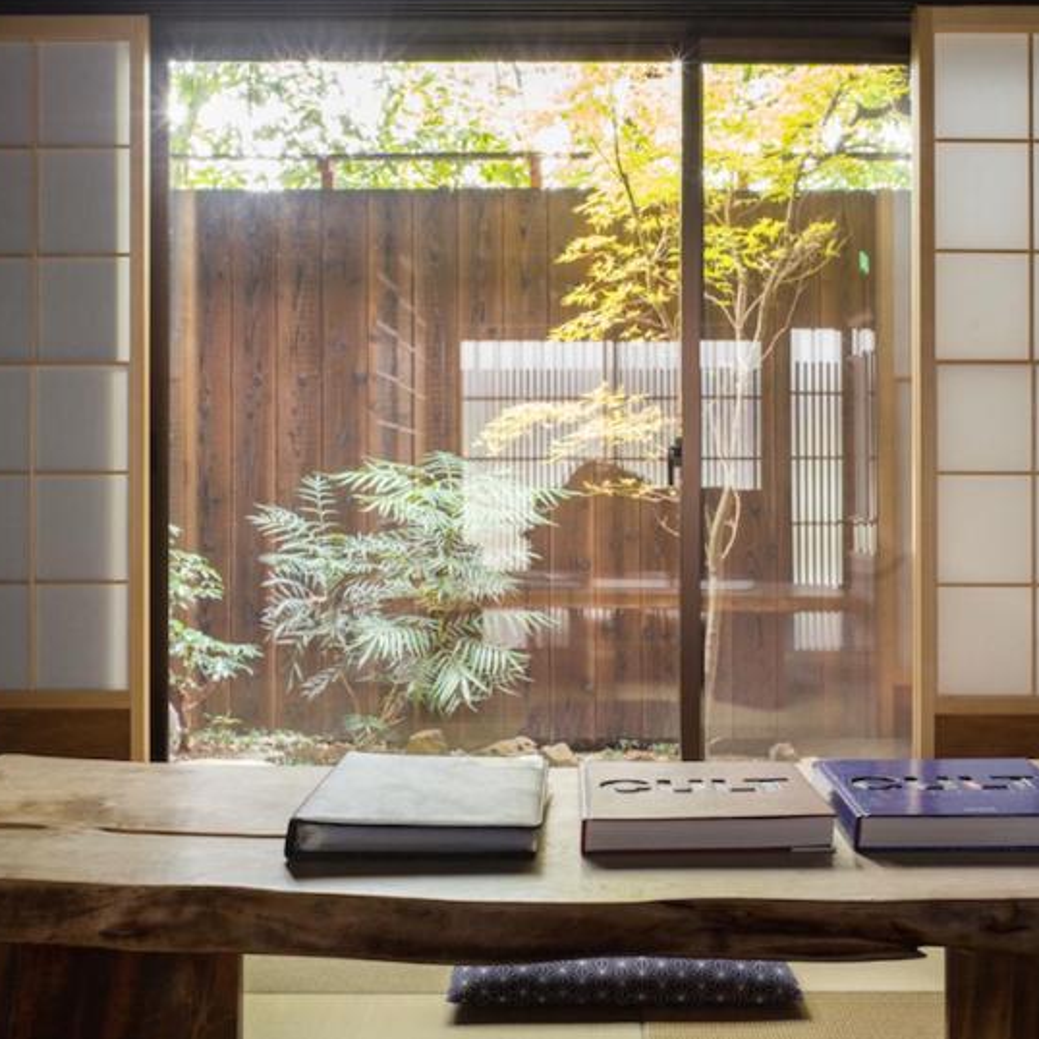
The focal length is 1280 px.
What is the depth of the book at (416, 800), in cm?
131.4
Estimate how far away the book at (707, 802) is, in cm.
131.6
